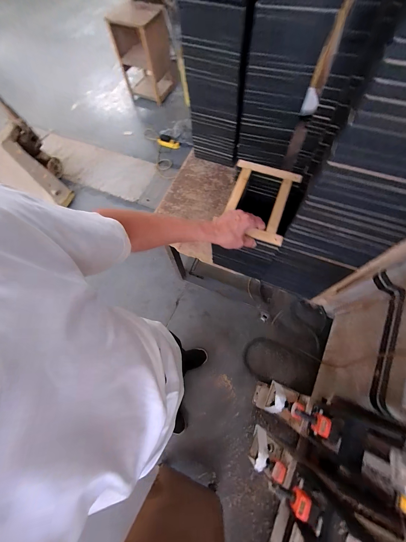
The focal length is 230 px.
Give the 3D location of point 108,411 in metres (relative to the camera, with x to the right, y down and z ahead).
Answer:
(-0.108, 0.161, 0.260)

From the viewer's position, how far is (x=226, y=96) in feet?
2.615

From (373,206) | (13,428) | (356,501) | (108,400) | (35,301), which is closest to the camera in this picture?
(13,428)

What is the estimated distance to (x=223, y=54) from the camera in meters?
0.687

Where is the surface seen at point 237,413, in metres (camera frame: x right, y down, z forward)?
(0.199, 0.829, 1.329)

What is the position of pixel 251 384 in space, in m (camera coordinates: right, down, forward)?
(0.294, 0.692, 1.384)

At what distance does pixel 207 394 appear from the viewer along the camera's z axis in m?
1.357

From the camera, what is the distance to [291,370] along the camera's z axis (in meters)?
1.385

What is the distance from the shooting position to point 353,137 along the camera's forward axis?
0.279m

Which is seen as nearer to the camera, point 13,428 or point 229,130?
point 13,428

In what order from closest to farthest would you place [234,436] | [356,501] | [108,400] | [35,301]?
[35,301] → [108,400] → [356,501] → [234,436]

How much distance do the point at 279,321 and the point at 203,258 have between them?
2.850 ft

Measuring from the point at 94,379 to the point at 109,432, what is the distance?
79mm

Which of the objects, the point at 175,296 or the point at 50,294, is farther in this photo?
the point at 175,296

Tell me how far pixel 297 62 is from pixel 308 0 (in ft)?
0.379

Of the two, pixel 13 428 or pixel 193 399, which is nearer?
pixel 13 428

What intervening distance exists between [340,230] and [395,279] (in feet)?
1.960

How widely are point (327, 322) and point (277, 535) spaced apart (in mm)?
1094

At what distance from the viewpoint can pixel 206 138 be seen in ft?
3.310

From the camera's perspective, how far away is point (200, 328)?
1503 millimetres

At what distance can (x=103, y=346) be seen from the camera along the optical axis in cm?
25.2

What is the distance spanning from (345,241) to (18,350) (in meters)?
0.528

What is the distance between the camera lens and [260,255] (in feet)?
2.053
